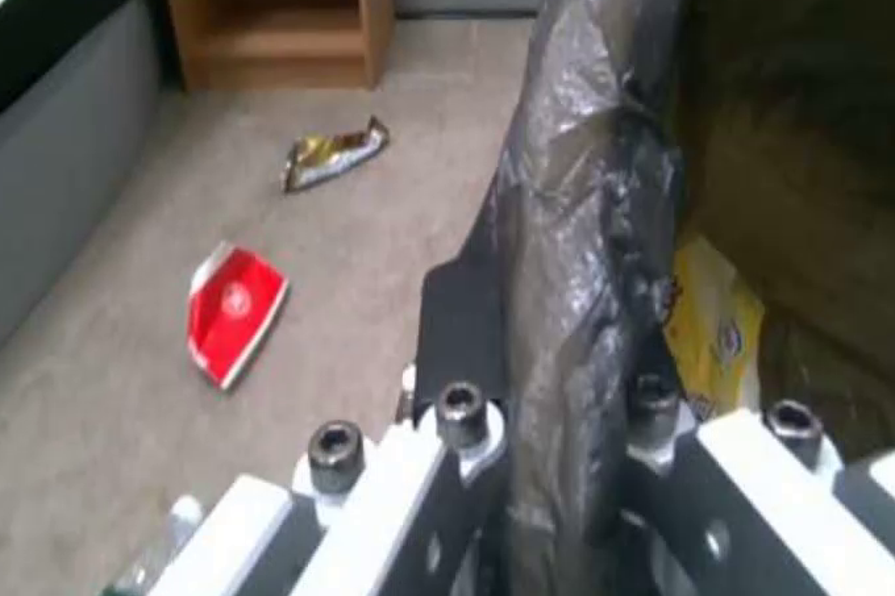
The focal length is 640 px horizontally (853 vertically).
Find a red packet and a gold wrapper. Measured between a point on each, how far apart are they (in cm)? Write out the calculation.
Red packet: at (236, 287), depth ≈ 79.6 cm
Gold wrapper: at (319, 158), depth ≈ 104.1 cm
Gap in the image plane ≈ 14.7 cm
Depth gap = 104.1 - 79.6 = 24.5 cm
Straight-line distance = sqrt(gap in the image plane^2 + depth gap^2) = sqrt(14.7^2 + 24.5^2) = 28.6 cm
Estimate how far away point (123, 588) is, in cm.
53.5
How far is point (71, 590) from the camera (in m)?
0.57
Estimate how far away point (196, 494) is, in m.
0.65
